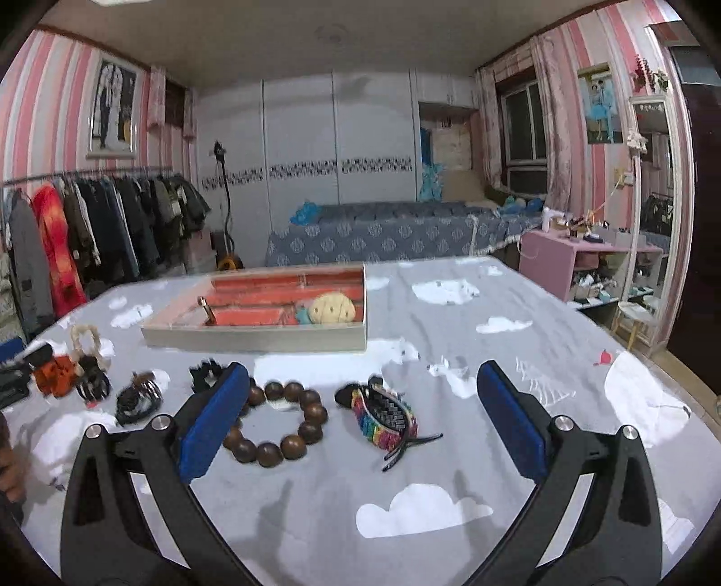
Find the distance between the surface at 347,66 and the camera. Use m.
=> 2.79 m
Could you check which is nearer to the camera, the surface at 340,183 or the surface at 581,289?
=> The surface at 581,289
Given the surface at 187,192 and the surface at 493,224, return the one farther from the camera.
=> The surface at 187,192
I'd like to know the distance between the surface at 581,289 and the surface at 347,66. Use m.
=> 3.59 m
Under 1.5 m from the camera, the surface at 421,78?
=> No
